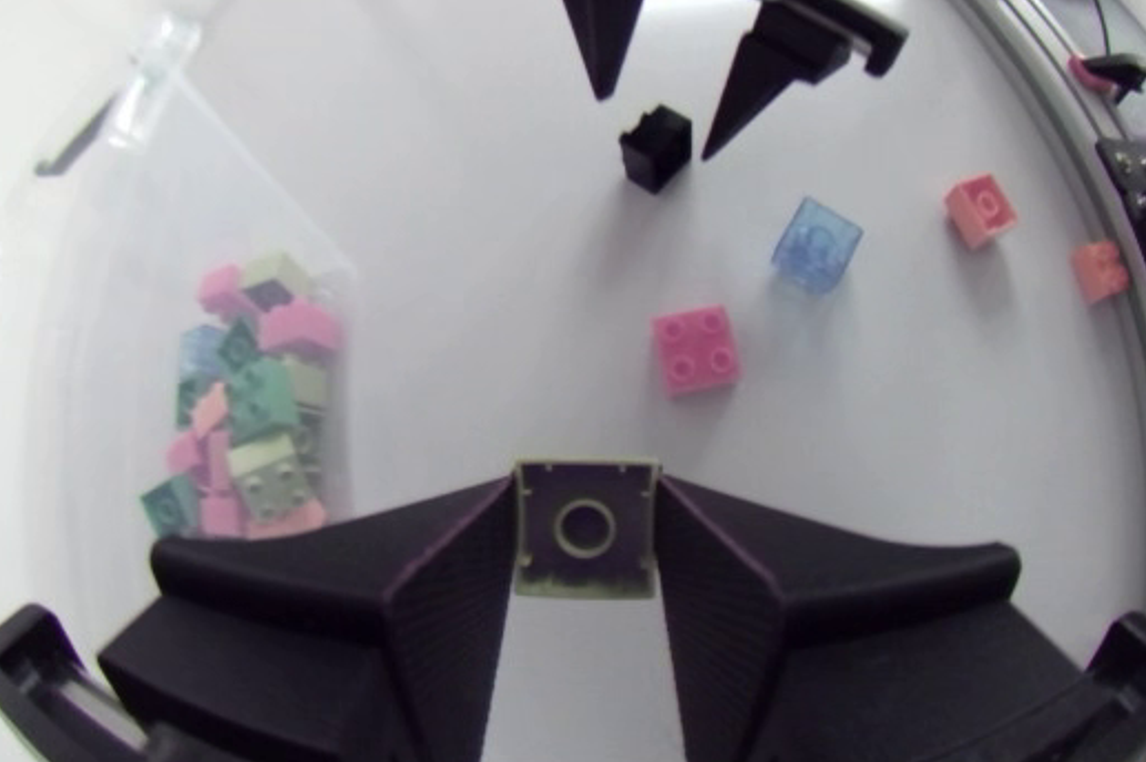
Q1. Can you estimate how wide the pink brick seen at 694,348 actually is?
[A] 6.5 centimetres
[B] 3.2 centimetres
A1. [B] 3.2 centimetres

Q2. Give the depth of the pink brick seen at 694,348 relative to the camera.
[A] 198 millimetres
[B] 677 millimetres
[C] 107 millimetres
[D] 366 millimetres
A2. [A] 198 millimetres

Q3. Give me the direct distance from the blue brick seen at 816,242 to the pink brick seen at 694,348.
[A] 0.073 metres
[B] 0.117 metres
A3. [A] 0.073 metres

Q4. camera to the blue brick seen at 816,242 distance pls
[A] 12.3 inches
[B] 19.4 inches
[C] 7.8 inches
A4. [C] 7.8 inches

